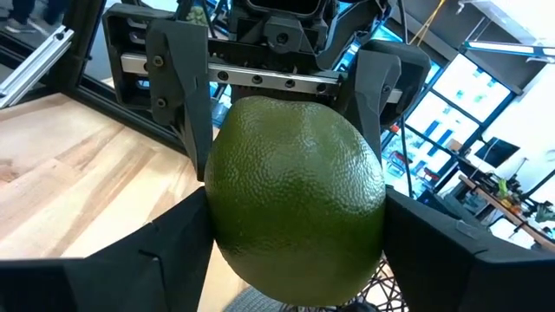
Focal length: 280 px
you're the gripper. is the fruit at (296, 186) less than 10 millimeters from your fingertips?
no
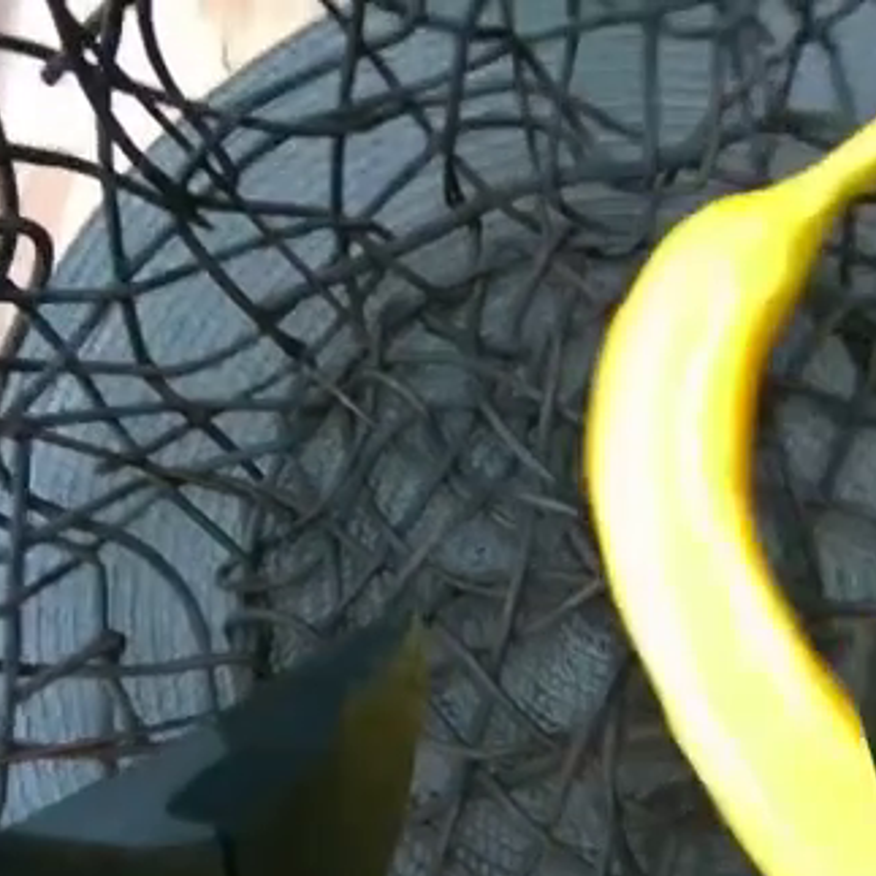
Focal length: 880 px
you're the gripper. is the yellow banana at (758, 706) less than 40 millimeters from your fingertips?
no
